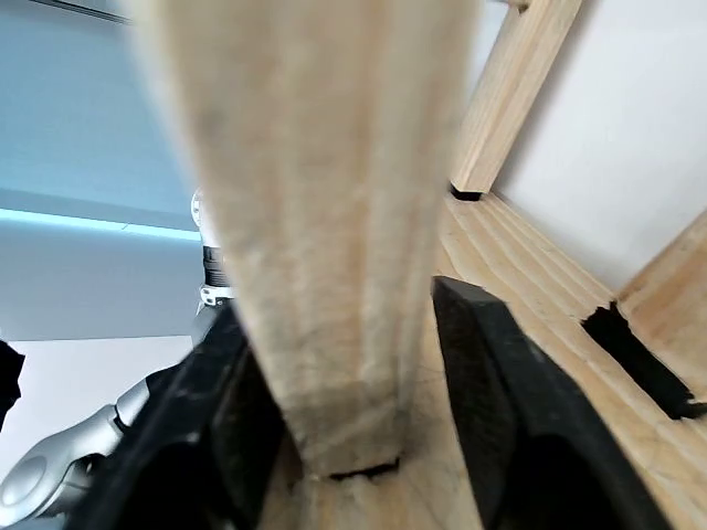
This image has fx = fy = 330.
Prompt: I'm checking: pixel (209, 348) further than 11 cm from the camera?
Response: no

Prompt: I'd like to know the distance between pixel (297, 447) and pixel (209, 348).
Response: 2.9 cm

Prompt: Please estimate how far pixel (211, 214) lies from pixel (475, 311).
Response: 5.2 cm

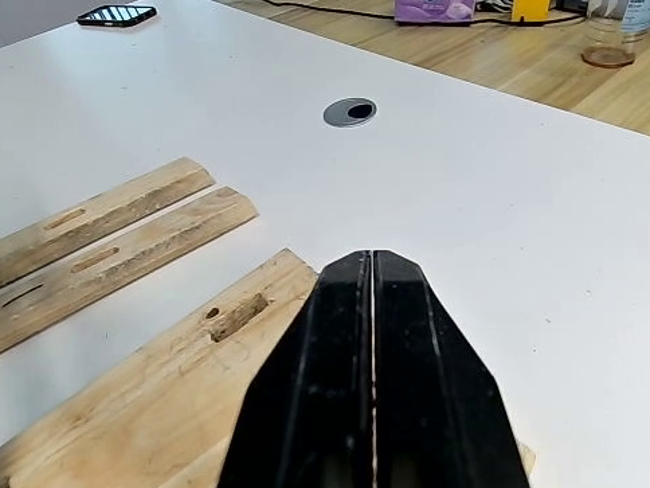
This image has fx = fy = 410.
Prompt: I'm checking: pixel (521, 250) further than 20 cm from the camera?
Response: yes

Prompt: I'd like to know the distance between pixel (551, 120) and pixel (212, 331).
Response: 36.5 cm

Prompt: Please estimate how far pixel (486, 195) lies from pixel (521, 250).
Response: 6.5 cm

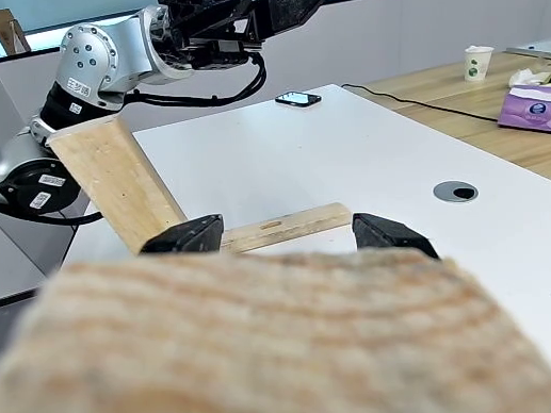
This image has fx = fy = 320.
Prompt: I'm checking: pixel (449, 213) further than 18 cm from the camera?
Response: yes

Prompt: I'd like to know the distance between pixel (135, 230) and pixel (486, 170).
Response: 52.3 cm

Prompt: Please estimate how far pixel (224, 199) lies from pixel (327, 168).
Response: 20.3 cm

